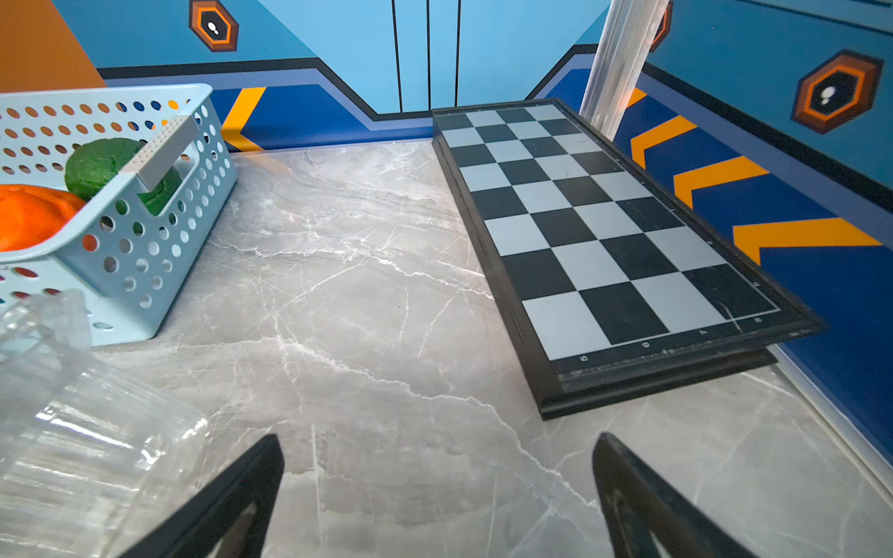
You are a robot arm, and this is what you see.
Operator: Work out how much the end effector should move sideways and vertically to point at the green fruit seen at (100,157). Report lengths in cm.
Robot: left: 25.9 centimetres; up: 5.5 centimetres
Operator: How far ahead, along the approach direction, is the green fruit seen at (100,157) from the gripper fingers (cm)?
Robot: around 18.4 centimetres
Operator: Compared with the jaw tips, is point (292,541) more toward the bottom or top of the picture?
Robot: bottom
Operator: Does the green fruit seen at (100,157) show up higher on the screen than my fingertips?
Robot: yes
